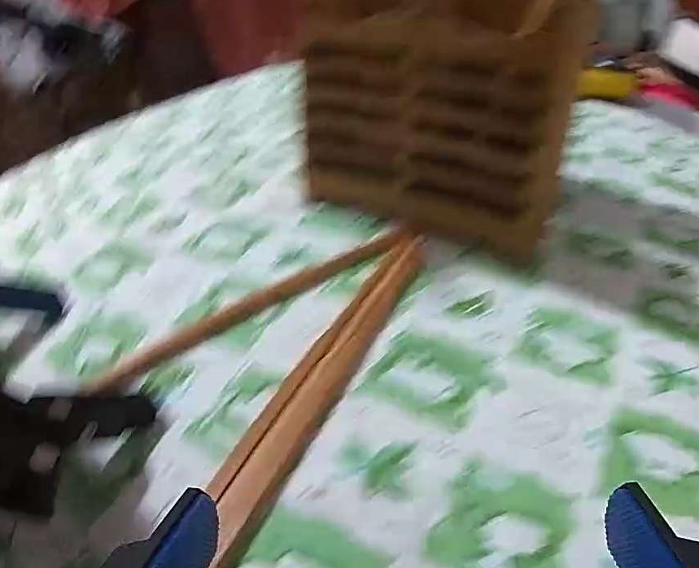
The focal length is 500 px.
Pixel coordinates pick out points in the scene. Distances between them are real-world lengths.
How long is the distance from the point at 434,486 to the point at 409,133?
17.3 cm

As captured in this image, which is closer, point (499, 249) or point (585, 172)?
point (499, 249)

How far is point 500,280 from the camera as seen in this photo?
0.239m

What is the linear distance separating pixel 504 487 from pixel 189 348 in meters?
0.139

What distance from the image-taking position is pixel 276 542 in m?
0.136

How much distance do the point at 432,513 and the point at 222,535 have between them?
0.216ft

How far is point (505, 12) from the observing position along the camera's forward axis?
0.778 ft

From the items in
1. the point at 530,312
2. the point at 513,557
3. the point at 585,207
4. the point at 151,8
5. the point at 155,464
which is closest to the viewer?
the point at 513,557

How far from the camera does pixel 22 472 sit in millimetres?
107

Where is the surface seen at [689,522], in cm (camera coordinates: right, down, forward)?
(11.2, 7.7, 12.4)

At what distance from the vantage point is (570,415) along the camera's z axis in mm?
168

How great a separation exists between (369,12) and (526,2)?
0.095m

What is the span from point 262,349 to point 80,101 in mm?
2287

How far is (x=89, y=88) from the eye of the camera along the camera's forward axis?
74.90 inches

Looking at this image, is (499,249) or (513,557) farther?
(499,249)

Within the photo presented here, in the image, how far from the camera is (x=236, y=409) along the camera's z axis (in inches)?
7.04

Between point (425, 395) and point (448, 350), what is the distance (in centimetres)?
2.7

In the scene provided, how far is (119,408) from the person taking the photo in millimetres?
157

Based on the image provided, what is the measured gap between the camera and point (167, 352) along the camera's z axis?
0.670 ft

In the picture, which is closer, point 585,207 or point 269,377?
point 269,377

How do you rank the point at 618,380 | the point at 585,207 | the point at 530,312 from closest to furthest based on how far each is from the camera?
the point at 618,380
the point at 530,312
the point at 585,207

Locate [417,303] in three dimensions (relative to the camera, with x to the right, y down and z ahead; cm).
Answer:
(3.1, 0.9, 22.6)

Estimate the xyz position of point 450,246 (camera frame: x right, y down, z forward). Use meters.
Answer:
(0.053, -0.021, 0.264)
